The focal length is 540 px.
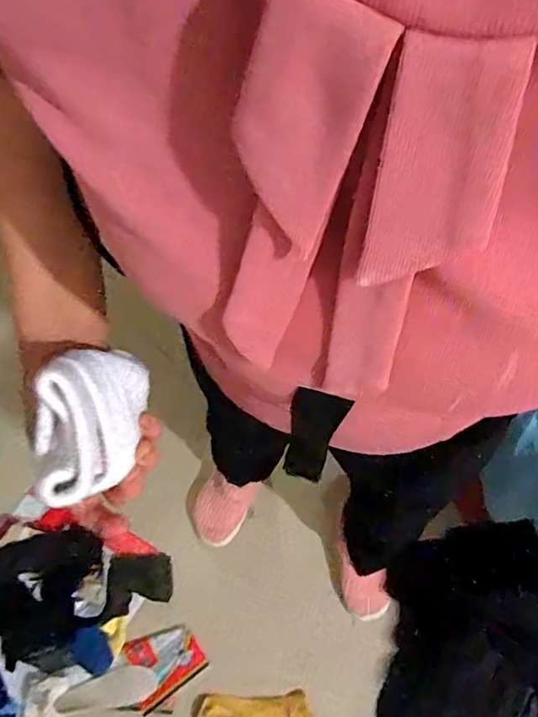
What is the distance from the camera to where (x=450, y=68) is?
12.9cm

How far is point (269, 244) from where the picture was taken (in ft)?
0.649

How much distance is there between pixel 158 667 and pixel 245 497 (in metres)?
0.364

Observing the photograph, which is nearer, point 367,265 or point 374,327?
point 367,265

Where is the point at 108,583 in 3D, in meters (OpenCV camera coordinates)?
(-0.328, 0.465, 1.138)

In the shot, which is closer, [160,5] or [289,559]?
[160,5]

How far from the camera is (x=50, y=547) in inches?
46.61

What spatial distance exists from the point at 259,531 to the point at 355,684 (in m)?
0.353

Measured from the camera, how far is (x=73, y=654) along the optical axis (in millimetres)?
1082

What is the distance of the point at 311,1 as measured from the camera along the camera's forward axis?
132 mm

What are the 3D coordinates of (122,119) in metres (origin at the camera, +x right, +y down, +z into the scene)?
(-0.051, -0.085, 0.198)

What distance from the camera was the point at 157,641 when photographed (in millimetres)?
1089

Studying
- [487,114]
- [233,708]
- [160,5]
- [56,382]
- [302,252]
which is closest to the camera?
[487,114]

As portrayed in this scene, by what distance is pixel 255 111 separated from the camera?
0.510 feet

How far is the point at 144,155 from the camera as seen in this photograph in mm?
206

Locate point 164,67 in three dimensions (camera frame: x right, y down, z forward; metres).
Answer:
(-0.033, -0.094, 0.179)

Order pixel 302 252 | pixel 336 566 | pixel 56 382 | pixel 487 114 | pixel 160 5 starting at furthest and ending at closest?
1. pixel 336 566
2. pixel 56 382
3. pixel 302 252
4. pixel 160 5
5. pixel 487 114

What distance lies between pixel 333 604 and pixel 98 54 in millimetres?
1147

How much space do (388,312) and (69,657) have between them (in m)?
1.146

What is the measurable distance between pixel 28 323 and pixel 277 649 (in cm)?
94.6

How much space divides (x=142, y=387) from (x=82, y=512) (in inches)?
36.08

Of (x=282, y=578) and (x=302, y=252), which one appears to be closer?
(x=302, y=252)

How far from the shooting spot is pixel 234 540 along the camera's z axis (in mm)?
1188
